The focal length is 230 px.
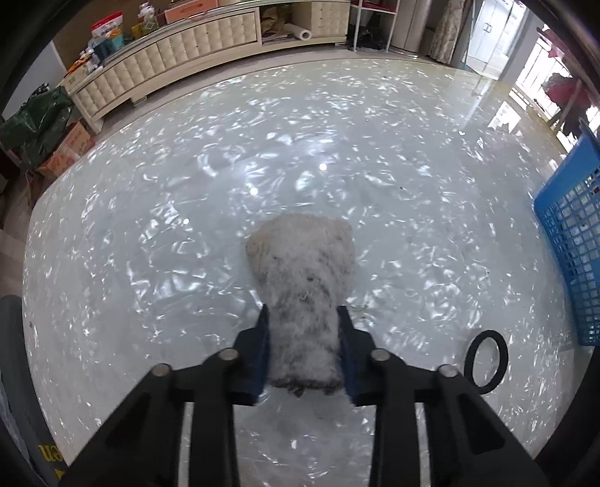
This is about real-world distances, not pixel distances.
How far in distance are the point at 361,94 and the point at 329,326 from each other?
0.779ft

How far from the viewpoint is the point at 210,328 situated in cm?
12.4

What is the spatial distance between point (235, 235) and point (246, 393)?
0.335 ft

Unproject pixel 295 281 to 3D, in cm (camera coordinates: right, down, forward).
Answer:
(-0.4, 1.5, 11.4)

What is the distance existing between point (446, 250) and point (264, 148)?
16.0cm

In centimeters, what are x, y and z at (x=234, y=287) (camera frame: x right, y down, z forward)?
(-4.1, 2.2, 13.3)

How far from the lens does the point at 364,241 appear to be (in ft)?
0.475

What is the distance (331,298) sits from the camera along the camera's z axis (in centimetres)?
11.3

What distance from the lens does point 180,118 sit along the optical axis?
0.190m

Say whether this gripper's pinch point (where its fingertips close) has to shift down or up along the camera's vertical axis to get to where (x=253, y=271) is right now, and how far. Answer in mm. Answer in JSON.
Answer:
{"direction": "up", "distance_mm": 23}

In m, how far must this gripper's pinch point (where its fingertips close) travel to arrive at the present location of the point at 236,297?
0.040

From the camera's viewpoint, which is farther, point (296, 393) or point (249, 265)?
point (249, 265)

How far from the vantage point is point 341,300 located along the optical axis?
12.0cm

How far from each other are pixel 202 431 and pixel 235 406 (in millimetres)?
79

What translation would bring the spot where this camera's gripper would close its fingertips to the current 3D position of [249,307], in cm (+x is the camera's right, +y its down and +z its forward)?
(-3.1, -0.2, -0.2)

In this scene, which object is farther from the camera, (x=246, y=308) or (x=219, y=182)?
(x=219, y=182)

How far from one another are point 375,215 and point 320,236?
0.158 feet

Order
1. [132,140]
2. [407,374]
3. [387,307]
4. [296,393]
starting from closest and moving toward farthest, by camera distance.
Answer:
[407,374] < [296,393] < [387,307] < [132,140]

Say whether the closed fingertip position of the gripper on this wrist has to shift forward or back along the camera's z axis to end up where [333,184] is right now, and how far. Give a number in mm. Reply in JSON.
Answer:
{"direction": "forward", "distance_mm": 29}

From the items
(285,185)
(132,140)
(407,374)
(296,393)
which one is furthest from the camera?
(132,140)

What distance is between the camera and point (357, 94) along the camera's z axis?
0.668 feet

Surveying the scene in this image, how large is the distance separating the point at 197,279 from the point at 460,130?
305 mm

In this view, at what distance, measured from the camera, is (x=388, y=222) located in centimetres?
15.0

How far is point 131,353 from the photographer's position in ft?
0.376

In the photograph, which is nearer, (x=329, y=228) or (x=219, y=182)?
(x=329, y=228)

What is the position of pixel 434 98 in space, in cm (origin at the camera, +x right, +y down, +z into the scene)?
(17.5, -20.2, 21.7)

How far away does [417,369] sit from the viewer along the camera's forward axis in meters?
0.071
